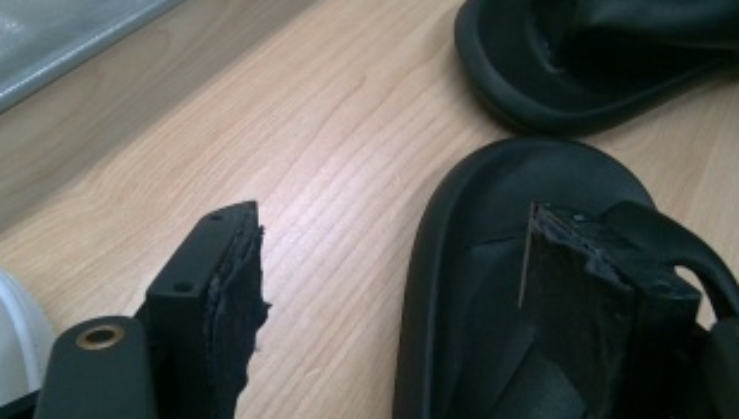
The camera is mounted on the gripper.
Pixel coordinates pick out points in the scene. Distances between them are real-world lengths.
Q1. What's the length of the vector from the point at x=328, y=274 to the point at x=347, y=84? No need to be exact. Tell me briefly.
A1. I get 4 inches.

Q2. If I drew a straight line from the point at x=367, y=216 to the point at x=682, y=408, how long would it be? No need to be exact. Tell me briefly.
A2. Around 7 inches.

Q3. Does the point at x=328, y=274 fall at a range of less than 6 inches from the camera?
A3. No

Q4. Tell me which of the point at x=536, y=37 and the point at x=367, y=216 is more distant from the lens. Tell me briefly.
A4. I think the point at x=536, y=37.

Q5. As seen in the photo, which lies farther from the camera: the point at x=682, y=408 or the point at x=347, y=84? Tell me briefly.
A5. The point at x=347, y=84, by depth.

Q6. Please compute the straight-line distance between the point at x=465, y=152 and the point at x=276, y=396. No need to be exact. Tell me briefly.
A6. My estimate is 6 inches.

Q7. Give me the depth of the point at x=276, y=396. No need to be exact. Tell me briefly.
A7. I'd say 7 inches.

